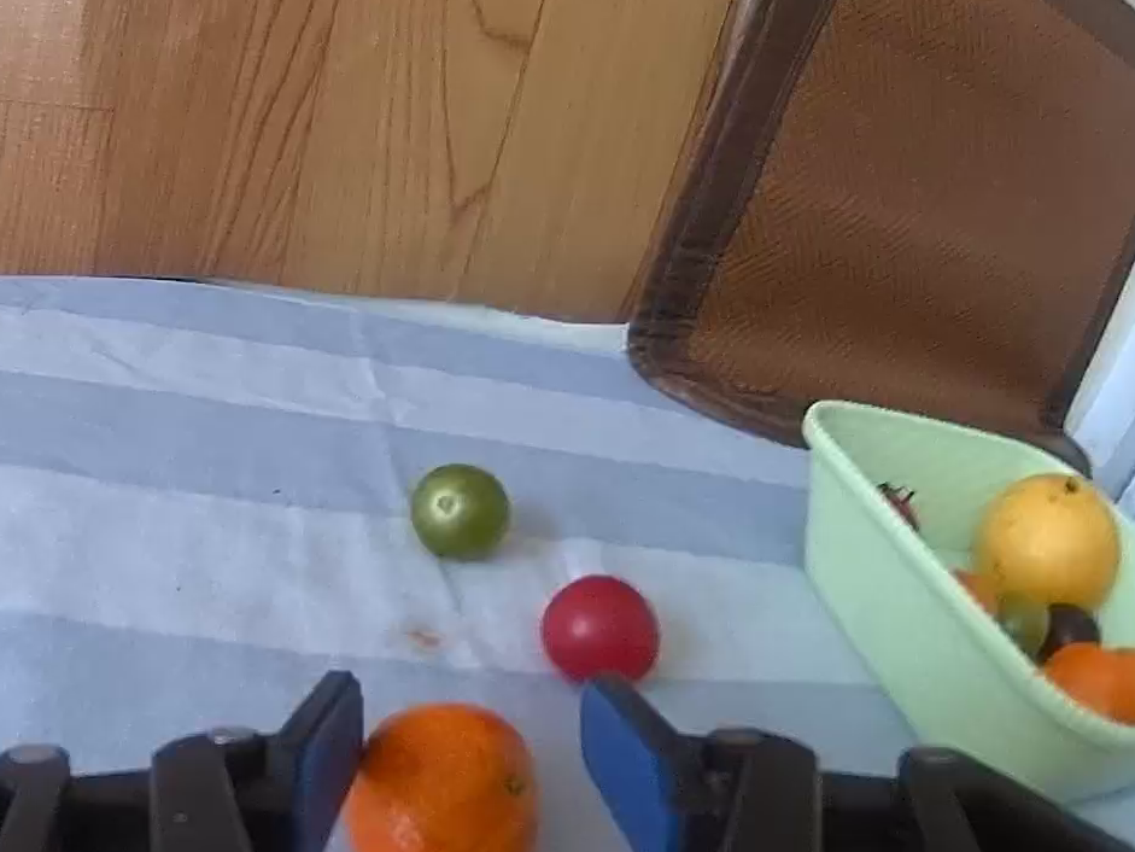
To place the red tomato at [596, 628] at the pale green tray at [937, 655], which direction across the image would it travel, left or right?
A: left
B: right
B: right
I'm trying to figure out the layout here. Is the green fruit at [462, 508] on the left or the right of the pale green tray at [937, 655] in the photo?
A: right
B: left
B: left
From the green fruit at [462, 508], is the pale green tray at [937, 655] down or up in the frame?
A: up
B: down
B: down
